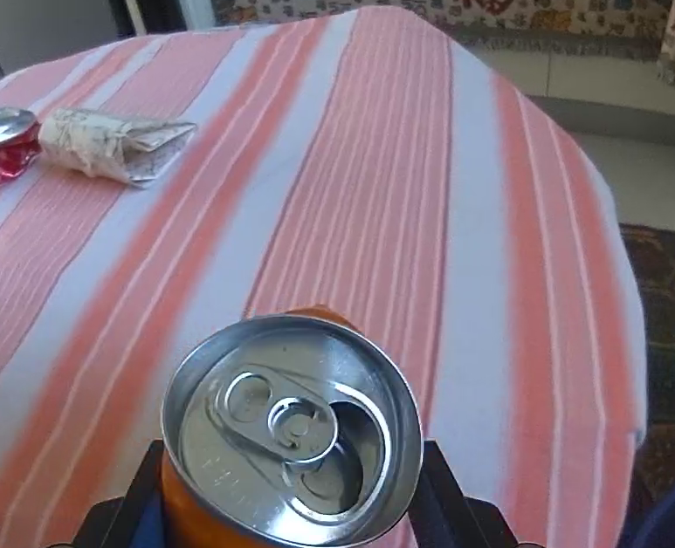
For my depth test, please say which of the point at (452,297) and the point at (591,397) is the farther object. Return JSON.
=> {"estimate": "point at (452,297)"}
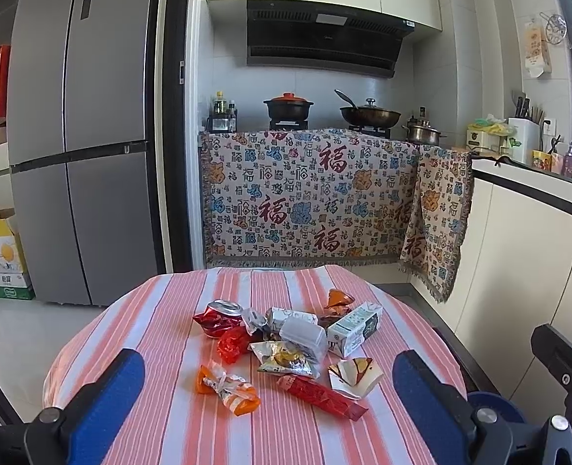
For my depth test, please say which of the point at (238,382) and the point at (187,158) is the farther object. Return JSON.
=> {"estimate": "point at (187,158)"}
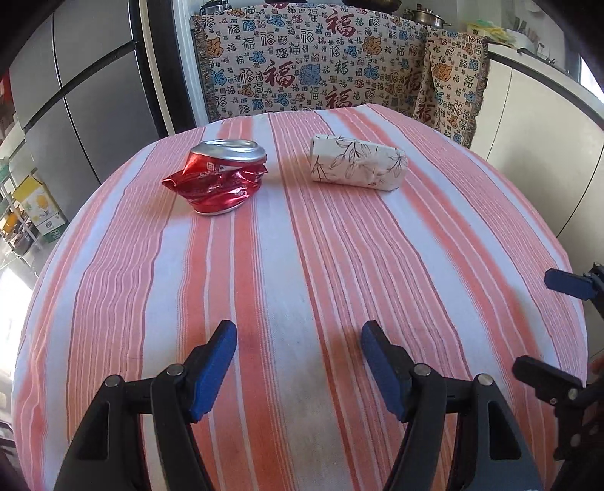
For my depth test, please say which of the point at (107,213) and the point at (131,298) is the farther object. Return JSON.
=> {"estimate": "point at (107,213)"}
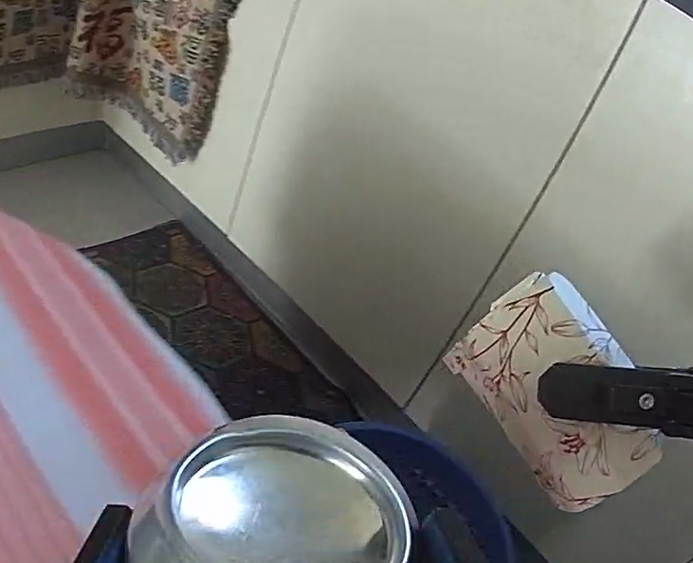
For my depth test, please say which of the point at (271,404) and the point at (201,254) is the farther object. Return JSON.
=> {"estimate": "point at (201,254)"}
